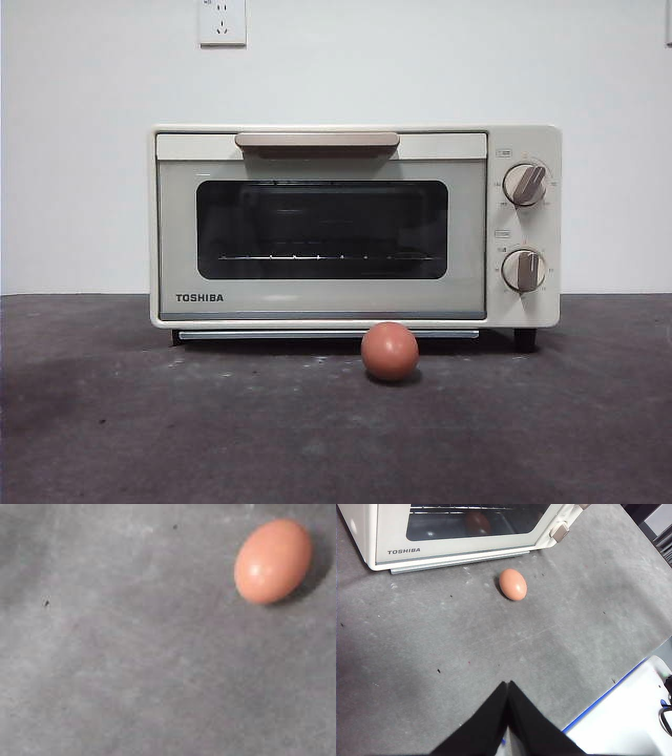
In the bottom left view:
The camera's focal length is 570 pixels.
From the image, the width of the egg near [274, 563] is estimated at 2 inches.
